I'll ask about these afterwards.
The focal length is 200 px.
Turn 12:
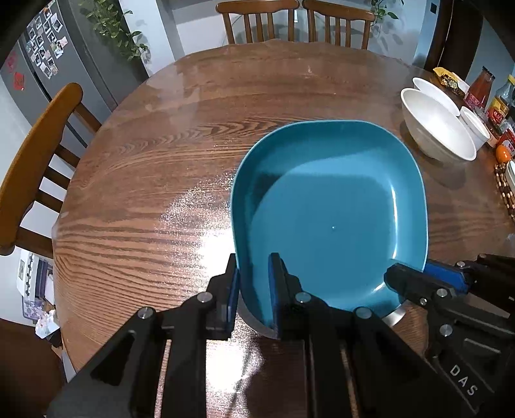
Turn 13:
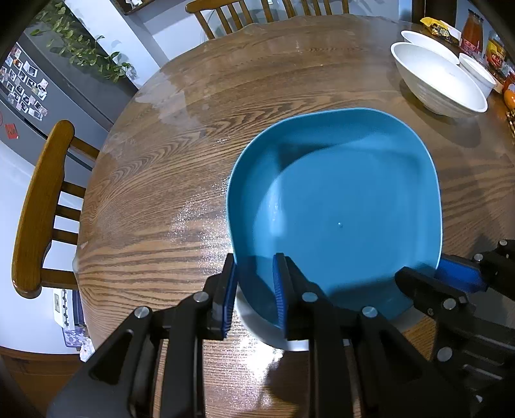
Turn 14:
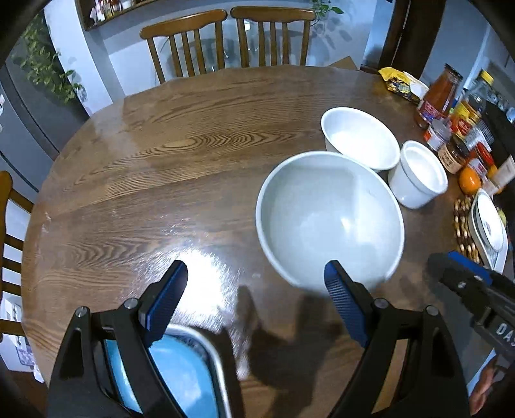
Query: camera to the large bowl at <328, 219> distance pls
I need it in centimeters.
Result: 20.3 cm
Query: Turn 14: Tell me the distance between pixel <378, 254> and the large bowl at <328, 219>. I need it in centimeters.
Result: 6.8 cm
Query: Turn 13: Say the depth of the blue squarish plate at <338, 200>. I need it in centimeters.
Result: 11.4 cm
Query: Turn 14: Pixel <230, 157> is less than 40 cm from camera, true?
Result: Yes
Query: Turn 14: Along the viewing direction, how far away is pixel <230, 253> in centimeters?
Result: 19.4 cm
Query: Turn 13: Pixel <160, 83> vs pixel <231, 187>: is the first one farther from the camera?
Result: Yes
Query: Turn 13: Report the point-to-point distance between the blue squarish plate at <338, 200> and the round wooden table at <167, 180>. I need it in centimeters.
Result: 17.9 cm
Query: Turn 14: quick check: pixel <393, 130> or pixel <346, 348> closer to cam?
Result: Pixel <346, 348>
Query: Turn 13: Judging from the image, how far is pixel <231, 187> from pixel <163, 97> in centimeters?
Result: 32.3 cm
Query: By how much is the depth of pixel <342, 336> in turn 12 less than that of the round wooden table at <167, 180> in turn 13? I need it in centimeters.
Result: 14.5 cm
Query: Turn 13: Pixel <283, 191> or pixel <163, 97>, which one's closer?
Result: Pixel <283, 191>
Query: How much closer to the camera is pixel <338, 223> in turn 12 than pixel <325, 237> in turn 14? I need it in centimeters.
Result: 7.7 cm
